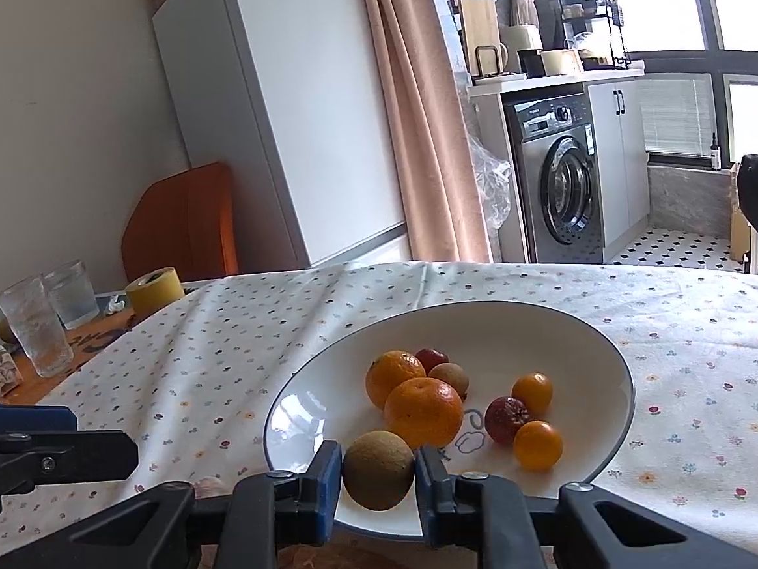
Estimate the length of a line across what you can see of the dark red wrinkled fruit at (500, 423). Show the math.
Actual size ≈ 2.5 cm
Opposite edges: (490, 437), (519, 401)
Apparent size = sqrt((519 - 490)^2 + (437 - 401)^2) = 46 px
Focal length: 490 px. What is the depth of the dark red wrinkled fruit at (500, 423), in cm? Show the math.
Distance = focal length * actual size / apparent size = 490 * 2.5 / 46 = 26.6 cm
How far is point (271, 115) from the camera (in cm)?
99.6
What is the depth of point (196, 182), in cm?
123.4
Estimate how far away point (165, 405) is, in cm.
38.0
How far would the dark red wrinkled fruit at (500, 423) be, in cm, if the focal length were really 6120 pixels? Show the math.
Distance = focal length * actual size / apparent size = 6120 * 2.5 / 46 = 332.6 cm
